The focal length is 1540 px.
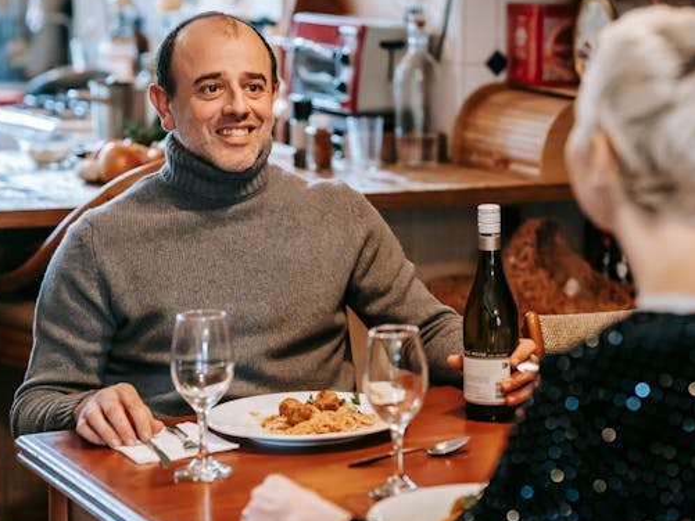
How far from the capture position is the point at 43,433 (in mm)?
2182

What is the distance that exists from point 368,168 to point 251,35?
1526 mm

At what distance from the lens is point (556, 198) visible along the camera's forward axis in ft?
12.1

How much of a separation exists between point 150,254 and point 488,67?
1805mm

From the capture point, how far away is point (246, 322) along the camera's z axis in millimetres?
2434

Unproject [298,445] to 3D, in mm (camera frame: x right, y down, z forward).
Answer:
(-64, 244, 2031)

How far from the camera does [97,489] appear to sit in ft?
6.18

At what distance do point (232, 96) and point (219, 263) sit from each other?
0.27 m

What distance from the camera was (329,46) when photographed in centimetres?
430

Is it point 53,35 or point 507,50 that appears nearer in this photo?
point 507,50

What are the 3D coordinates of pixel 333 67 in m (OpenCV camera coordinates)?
(-0.04, -0.54, 4.28)

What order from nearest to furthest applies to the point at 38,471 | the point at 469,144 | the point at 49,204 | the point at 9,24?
the point at 38,471
the point at 49,204
the point at 469,144
the point at 9,24

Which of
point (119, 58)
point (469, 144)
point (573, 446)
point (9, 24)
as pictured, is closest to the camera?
point (573, 446)

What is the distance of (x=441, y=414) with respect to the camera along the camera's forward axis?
2186mm

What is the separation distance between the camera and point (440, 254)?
3769 mm

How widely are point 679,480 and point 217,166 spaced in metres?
1.24

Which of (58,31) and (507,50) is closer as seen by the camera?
(507,50)

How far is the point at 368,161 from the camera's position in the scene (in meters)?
4.04

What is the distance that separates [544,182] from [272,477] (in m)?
2.10

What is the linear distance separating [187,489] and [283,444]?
0.20m

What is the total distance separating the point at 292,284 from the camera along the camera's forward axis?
247 cm

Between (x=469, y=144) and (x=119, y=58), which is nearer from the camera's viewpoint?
(x=469, y=144)

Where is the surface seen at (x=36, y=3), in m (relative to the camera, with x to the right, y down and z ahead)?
(-1.39, -1.15, 6.90)
